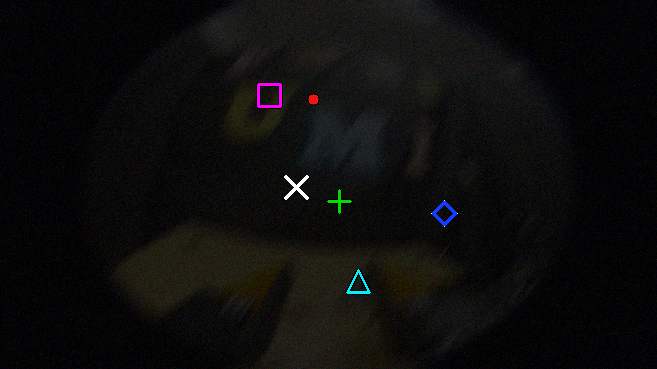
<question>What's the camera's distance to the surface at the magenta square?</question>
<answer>about 69.7 cm</answer>
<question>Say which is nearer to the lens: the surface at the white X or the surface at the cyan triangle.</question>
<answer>the surface at the cyan triangle</answer>
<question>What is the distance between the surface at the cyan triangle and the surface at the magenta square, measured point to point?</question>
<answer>about 98.0 cm</answer>
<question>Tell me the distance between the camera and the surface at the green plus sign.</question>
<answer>about 77.4 cm</answer>
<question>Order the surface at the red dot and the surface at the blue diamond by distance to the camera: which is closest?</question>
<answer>the surface at the red dot</answer>
